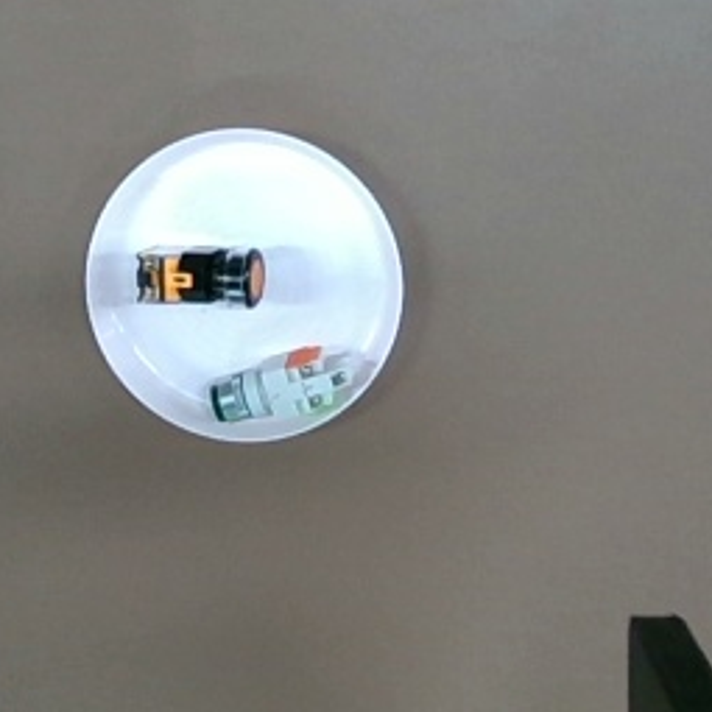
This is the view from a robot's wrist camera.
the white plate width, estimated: 18.2 cm
